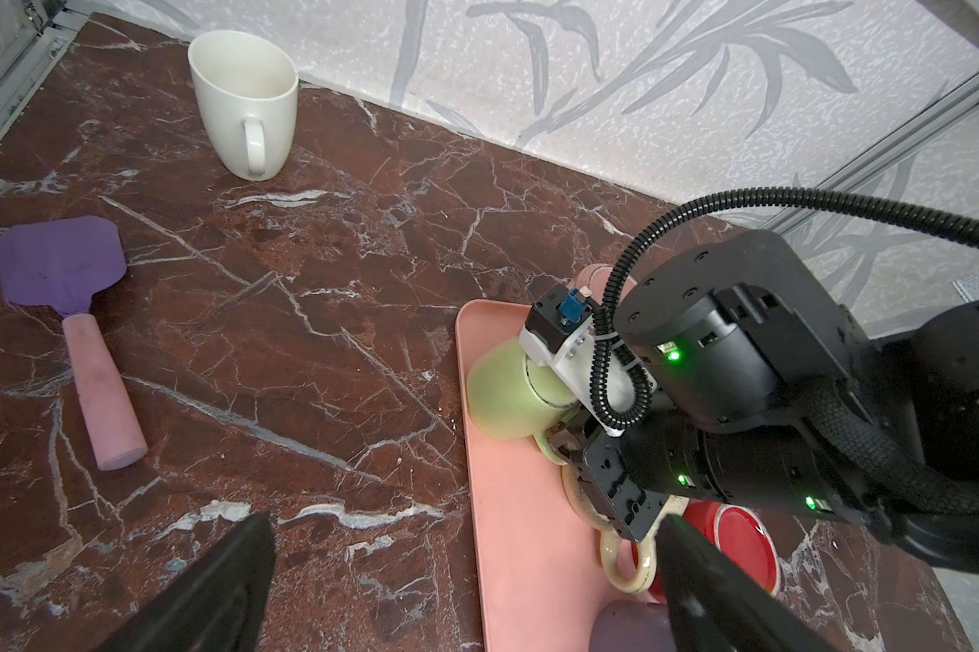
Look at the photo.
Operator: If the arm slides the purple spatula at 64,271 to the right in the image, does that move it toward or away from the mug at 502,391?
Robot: toward
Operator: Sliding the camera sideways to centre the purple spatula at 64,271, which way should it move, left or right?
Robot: left
